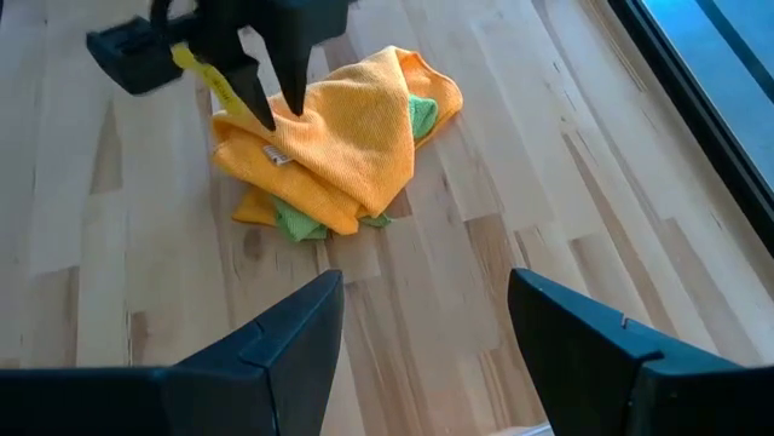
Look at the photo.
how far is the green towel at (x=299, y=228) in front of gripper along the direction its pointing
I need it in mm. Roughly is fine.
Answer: 214 mm
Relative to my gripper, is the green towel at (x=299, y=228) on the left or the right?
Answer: left
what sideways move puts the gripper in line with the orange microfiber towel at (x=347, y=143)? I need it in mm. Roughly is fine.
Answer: 53 mm left
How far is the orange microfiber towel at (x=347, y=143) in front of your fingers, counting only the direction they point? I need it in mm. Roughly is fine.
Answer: 258 mm
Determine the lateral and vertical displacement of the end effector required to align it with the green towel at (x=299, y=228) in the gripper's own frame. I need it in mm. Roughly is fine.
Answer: 92 mm left, then 69 mm down
